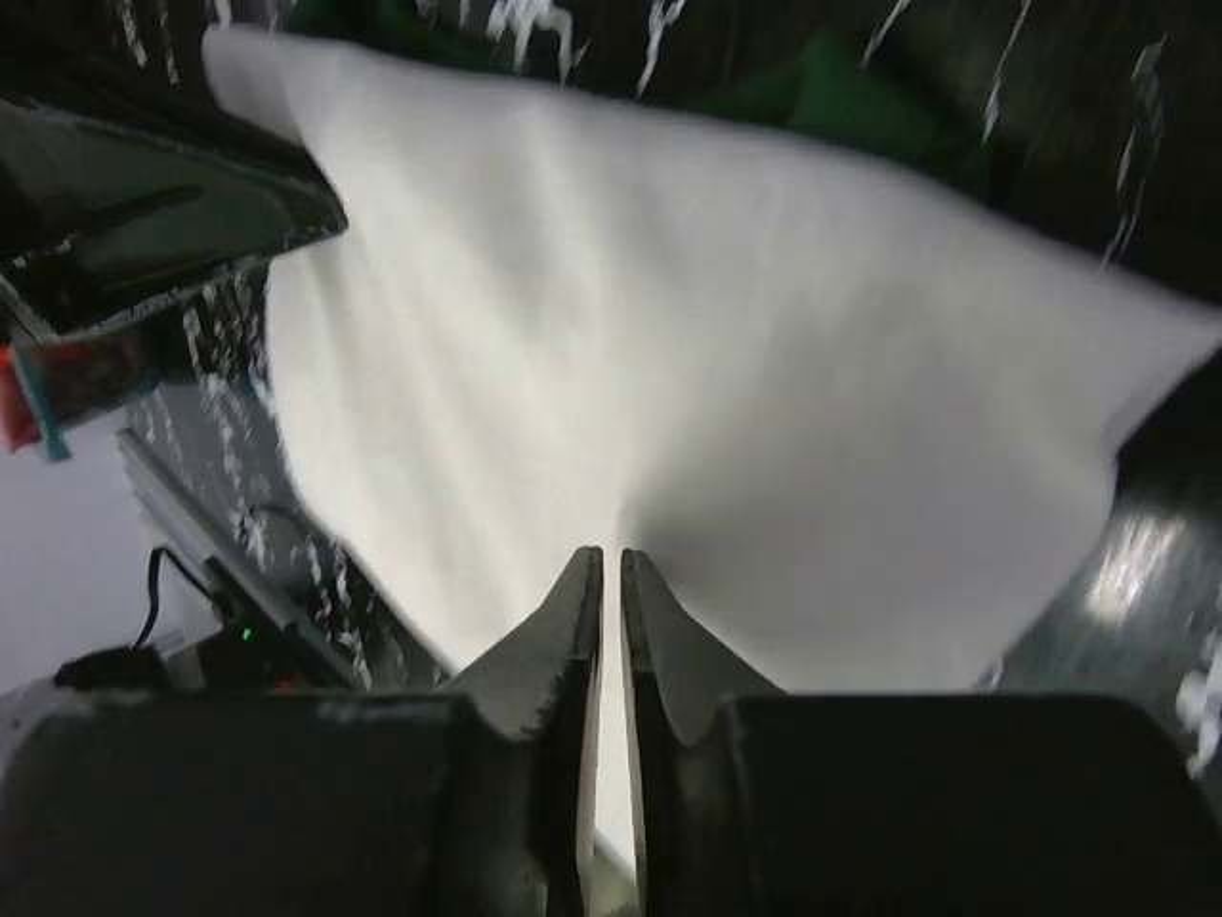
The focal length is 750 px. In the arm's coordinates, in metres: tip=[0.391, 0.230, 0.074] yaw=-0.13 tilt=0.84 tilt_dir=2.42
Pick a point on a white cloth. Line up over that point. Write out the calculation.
White cloth: at (739, 354)
Where the gripper would land: (664, 532)
Error right in the image ≈ 0.012 m
Error up in the image ≈ 0.040 m
Image right, in the arm's axes = (cos(yaw), sin(yaw)) = (cos(-0.13), sin(-0.13)) = (0.992, -0.130)
Image up, in the arm's axes = (-sin(yaw), cos(yaw)) = (0.130, 0.992)
Move = error right × image right + error up × image up = 0.012 × (0.992, -0.130) + 0.040 × (0.130, 0.992) = (0.017, 0.038) m
Goal = tip + move = (0.391, 0.230) + (0.017, 0.038) = (0.408, 0.268) m
Distance to move = √(0.017² + 0.038²) = 0.042 m
Lined up before the move (within 0.02 m)? 0.042 ≥ 0.02, so no
